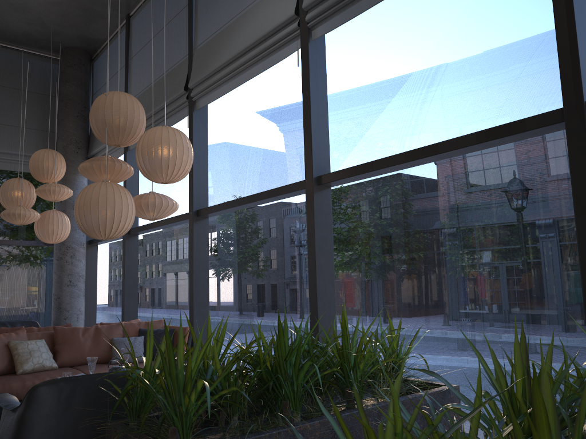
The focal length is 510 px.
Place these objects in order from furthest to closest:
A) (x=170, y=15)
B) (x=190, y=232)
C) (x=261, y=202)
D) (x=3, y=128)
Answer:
(x=3, y=128)
(x=170, y=15)
(x=190, y=232)
(x=261, y=202)

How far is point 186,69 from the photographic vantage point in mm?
6069

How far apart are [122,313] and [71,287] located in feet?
5.17

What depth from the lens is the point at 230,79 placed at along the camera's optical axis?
531cm

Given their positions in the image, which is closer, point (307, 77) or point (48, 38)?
point (307, 77)

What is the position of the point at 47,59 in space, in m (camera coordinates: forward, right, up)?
(8.98, -4.35, 2.84)

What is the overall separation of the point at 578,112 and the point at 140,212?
338 cm

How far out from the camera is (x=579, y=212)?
252 centimetres

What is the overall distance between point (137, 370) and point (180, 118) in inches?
174

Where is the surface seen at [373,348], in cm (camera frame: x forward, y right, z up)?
(315, 50, -81)

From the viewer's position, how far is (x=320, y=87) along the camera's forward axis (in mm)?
4307

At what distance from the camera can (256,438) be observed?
2081 mm

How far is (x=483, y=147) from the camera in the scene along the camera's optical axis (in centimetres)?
311

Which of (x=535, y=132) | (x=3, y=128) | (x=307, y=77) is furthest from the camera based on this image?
(x=3, y=128)

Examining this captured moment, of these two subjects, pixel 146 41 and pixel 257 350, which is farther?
pixel 146 41

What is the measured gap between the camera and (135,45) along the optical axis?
24.7ft

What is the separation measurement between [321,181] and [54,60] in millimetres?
7136

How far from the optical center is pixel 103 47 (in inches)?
344

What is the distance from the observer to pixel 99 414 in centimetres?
249

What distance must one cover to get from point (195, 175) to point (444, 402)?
12.6ft

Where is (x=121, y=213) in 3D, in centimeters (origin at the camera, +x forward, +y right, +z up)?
(398, -135, 5)

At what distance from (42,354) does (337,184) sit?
3.31m

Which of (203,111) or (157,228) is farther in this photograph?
(157,228)
